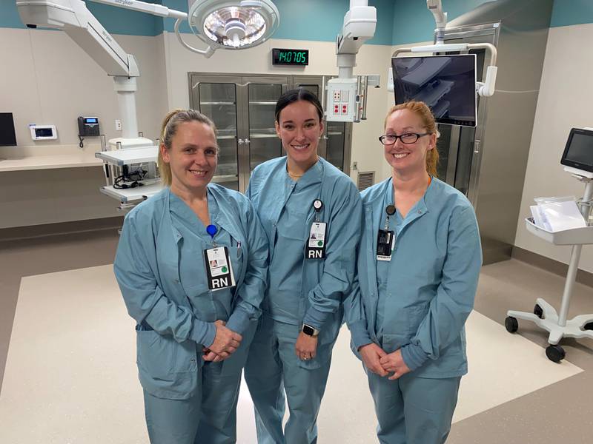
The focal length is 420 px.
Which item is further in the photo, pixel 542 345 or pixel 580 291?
pixel 580 291

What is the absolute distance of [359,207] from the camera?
5.24 feet

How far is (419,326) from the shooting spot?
148cm

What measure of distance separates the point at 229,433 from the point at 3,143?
423 centimetres

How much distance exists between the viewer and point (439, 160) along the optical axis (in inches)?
185

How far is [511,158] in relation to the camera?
4.16 meters

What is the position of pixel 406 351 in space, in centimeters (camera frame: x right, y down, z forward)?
(38, 45, 146)

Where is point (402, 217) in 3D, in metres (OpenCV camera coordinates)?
(0.38, -0.01, 1.51)

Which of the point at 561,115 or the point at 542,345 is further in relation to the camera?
the point at 561,115

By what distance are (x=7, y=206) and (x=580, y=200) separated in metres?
5.51

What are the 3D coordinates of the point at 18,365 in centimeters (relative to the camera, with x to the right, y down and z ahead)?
(-176, 91, 269)

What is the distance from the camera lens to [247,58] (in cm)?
489

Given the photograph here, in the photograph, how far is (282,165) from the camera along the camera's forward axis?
5.77 ft

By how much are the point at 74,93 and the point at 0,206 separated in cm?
152

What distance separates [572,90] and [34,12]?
4.16m

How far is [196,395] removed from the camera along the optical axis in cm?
151

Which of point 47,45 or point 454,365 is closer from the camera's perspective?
point 454,365

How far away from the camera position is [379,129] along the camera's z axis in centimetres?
588

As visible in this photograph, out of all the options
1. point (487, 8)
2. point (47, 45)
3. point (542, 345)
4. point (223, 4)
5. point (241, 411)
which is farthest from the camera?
point (47, 45)

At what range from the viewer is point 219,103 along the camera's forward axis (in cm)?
500

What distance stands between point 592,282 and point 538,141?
1405 mm

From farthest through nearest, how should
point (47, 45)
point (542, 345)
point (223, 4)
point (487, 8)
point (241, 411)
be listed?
point (47, 45) → point (487, 8) → point (542, 345) → point (241, 411) → point (223, 4)

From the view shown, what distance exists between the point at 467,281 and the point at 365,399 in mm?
1318
